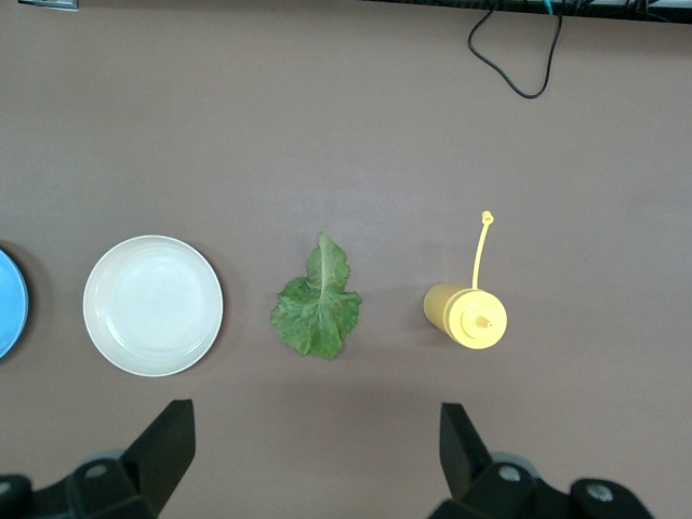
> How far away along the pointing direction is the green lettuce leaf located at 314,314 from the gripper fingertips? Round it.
42 cm.
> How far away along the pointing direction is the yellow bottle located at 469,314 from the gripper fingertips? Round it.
26 cm.
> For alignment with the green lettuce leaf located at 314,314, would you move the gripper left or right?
Left.
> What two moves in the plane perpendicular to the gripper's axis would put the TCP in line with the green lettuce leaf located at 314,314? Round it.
Left: 3 cm, down: 6 cm.
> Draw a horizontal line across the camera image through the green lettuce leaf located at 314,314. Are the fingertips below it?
Yes.
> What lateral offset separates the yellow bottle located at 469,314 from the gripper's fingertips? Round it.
Right: 14 cm.
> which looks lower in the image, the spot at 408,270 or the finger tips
The finger tips.
